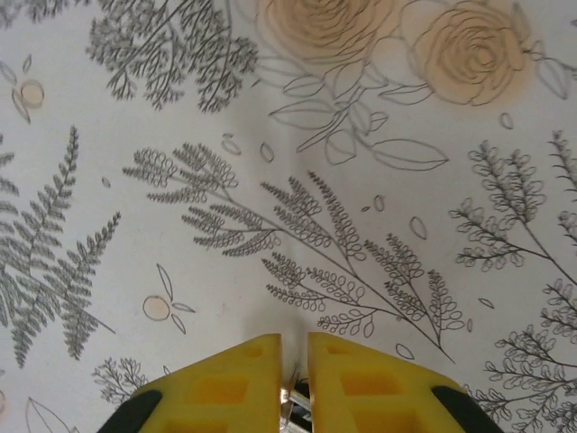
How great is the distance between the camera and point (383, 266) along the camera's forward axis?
101 millimetres

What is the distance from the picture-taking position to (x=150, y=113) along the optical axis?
101 mm

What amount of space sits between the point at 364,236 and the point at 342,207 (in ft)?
0.035

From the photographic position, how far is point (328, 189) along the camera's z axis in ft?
0.327

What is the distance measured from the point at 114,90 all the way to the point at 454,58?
9.6cm

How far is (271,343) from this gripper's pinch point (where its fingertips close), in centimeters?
1.3

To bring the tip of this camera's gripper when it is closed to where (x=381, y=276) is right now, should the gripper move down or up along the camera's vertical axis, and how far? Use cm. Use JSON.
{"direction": "up", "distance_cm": 1.8}

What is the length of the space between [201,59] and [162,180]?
0.118 ft

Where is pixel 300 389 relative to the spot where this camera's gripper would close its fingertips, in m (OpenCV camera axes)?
(0.002, 0.017, 0.013)

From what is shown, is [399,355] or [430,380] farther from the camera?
[399,355]

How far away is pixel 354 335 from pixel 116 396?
79 mm

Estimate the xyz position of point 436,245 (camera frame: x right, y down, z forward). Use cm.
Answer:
(4.1, 0.8, 9.9)

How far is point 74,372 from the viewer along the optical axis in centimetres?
11.2

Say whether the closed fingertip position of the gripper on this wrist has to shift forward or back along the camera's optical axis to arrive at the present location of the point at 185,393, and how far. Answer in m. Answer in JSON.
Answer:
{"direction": "back", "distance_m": 0.028}

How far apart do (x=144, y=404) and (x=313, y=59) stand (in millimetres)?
89

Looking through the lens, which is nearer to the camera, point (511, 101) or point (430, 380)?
point (430, 380)

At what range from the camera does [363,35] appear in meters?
0.095

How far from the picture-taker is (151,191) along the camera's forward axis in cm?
10.4

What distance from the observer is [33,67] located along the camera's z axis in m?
0.102

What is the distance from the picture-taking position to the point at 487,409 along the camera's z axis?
0.339ft

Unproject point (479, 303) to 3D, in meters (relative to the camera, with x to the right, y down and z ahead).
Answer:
(0.054, 0.025, 0.100)

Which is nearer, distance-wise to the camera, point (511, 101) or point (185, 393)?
point (185, 393)

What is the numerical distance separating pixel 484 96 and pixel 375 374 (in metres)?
0.077

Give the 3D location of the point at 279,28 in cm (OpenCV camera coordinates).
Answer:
(-0.3, -5.2, 9.6)

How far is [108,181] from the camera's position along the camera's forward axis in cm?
10.4
